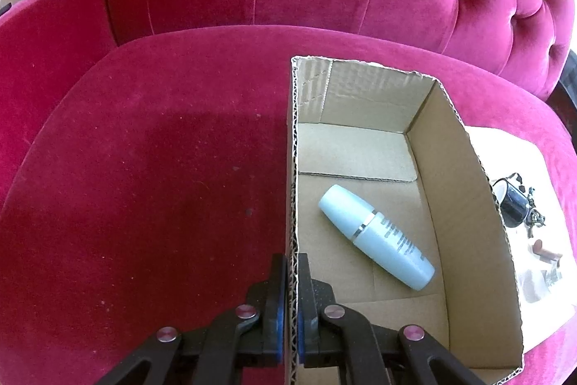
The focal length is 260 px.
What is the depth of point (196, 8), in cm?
31.4
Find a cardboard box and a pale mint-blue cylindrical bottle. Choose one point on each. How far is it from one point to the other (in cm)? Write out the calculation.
Cardboard box: at (375, 130), depth ≈ 20.7 cm
Pale mint-blue cylindrical bottle: at (373, 233), depth ≈ 13.9 cm
Gap in the image plane ≈ 8.2 cm
Depth gap = 20.7 - 13.9 = 6.8 cm
Total distance = √(gap in the image plane² + depth gap²) = √(8.2² + 6.8²) = 10.7 cm
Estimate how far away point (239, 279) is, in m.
0.141
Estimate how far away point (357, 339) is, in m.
0.062
